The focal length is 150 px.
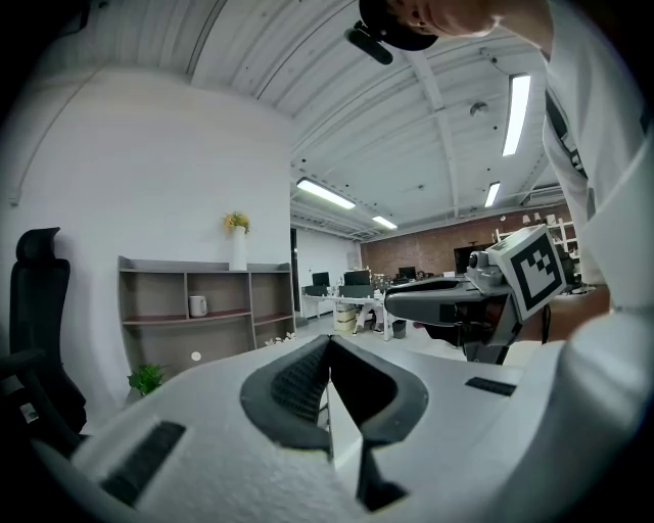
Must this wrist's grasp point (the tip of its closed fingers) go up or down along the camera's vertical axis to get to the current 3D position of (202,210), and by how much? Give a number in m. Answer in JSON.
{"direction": "up", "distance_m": 0.329}

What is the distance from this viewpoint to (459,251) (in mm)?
3418

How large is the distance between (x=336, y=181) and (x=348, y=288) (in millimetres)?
2078

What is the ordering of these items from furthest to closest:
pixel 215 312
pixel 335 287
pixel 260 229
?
pixel 335 287 → pixel 260 229 → pixel 215 312

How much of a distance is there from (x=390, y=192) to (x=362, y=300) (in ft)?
7.536

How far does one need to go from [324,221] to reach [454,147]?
139.31 inches

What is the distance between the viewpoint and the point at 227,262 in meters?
0.776

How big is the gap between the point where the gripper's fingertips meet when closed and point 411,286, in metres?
0.125

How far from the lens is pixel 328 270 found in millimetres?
4996

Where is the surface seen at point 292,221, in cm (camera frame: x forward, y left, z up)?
(400.8, 92.3, 106.1)

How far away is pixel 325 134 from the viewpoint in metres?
1.585

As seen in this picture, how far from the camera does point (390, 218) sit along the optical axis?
13.978 feet

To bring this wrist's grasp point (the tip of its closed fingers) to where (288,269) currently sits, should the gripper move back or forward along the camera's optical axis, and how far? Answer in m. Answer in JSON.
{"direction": "forward", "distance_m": 0.815}

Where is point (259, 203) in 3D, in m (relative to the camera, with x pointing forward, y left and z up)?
(0.957, 0.460, 0.384)

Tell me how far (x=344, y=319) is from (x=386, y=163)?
3053 millimetres

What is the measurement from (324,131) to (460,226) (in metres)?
4.493

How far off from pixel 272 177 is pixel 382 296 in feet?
8.052

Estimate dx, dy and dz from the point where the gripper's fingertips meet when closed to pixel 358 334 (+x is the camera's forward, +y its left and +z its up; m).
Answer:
(2.706, -0.599, -1.400)

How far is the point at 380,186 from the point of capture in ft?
9.044

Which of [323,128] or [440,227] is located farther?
[440,227]

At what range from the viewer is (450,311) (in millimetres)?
120

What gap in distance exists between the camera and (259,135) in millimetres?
986

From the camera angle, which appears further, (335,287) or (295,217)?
(295,217)

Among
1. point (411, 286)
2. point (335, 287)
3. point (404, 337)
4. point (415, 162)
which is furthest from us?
point (335, 287)

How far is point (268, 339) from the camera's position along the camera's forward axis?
2.890 feet

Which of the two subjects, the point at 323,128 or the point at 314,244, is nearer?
the point at 323,128

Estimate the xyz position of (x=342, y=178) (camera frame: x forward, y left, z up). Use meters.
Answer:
(2.499, -0.274, 1.444)
